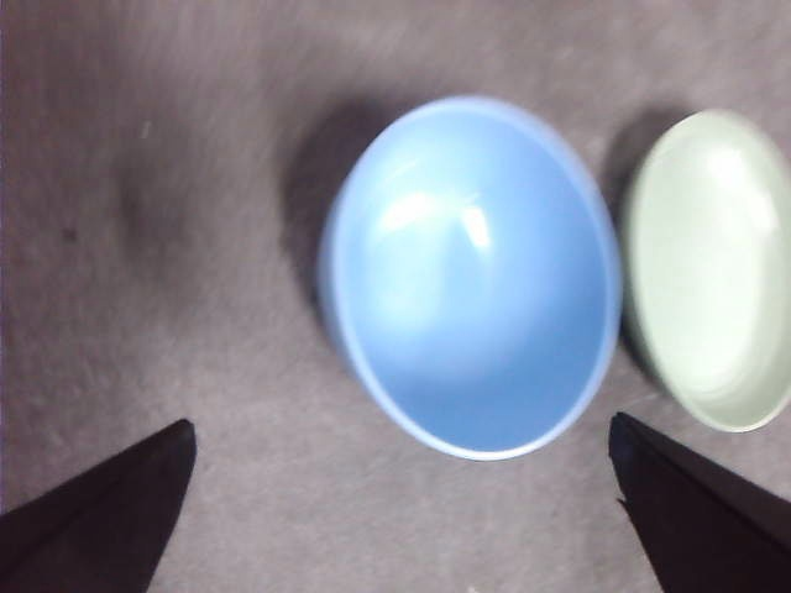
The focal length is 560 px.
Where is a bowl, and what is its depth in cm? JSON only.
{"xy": [476, 278], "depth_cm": 26.9}
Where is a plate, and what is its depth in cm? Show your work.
Location: (711, 264)
Edge pixels: (705, 110), (705, 424)
Apparent span = 424 − 110 = 314 px
Physical span ≈ 19.3 cm
Distance from the camera = focal length × physical span / apparent span = 560 × 19.3 / 314 = 34.4 cm
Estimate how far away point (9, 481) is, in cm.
17.7
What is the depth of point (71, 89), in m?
0.196
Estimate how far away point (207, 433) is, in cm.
21.0
